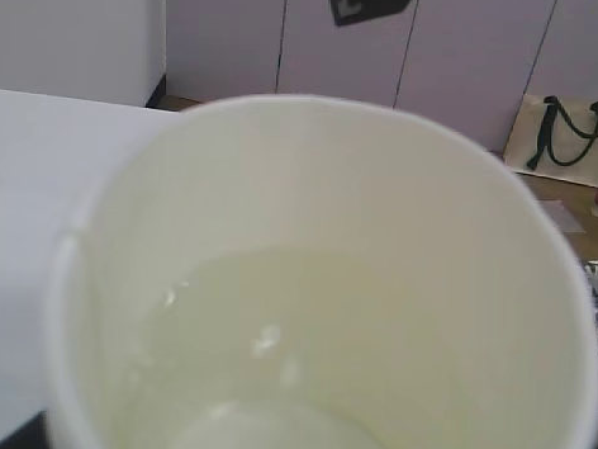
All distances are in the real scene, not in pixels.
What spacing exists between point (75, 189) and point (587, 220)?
76.17 inches

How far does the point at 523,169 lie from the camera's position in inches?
87.99

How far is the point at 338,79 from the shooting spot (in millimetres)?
2144

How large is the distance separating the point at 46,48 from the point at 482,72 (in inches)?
58.23

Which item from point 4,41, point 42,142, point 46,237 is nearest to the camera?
point 46,237

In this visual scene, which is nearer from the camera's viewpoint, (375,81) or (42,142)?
(42,142)

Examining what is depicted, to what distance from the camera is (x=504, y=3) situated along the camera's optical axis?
1.97 meters

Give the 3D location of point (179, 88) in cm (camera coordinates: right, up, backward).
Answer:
(-42.9, 48.8, -221.7)

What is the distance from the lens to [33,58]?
1.03 m

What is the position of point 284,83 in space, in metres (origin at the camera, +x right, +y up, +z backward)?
(-0.051, 0.492, -2.164)

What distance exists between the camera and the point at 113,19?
1.44 m

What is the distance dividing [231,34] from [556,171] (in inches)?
48.17

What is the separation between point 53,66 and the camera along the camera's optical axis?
112.4cm

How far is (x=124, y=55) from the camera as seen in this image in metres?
1.58

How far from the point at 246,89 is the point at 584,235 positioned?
47.37 inches

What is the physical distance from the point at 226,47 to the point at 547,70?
3.519ft

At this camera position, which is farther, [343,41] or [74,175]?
[343,41]

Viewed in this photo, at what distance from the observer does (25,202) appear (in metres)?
0.37

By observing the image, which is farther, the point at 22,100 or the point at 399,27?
the point at 399,27

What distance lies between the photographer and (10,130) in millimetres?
436

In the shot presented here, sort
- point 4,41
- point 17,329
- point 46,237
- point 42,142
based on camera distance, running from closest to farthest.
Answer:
point 17,329, point 46,237, point 42,142, point 4,41

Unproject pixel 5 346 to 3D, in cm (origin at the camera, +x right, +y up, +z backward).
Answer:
(-13.0, -5.4, -27.6)

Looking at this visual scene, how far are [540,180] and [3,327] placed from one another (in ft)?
7.05
